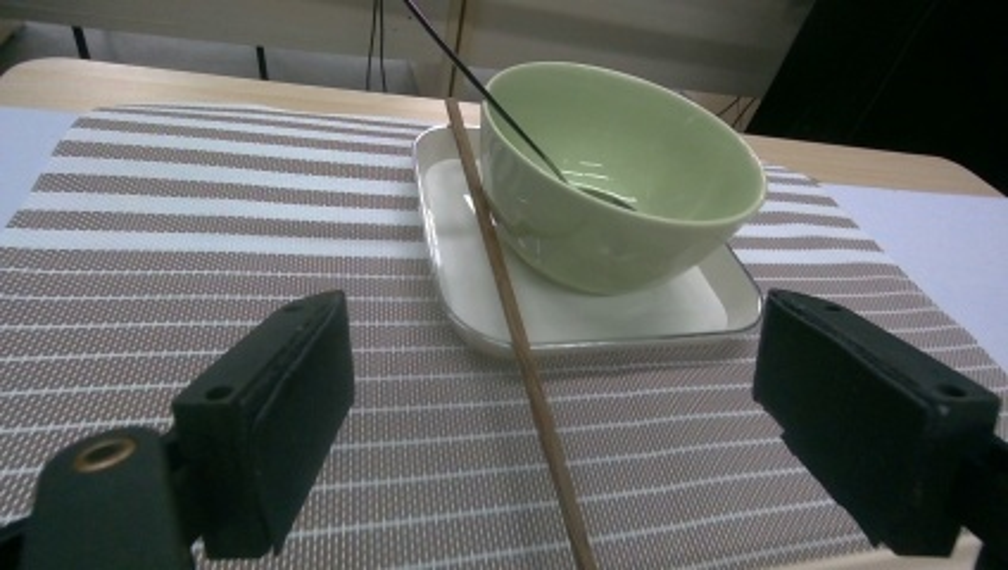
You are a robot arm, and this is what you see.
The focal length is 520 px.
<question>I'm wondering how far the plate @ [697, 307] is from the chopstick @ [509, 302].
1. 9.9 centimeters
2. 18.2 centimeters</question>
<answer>1. 9.9 centimeters</answer>
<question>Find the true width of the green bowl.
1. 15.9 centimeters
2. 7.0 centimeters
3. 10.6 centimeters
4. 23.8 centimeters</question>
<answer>3. 10.6 centimeters</answer>
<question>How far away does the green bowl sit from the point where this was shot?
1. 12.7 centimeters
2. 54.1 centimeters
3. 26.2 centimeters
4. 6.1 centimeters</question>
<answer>3. 26.2 centimeters</answer>
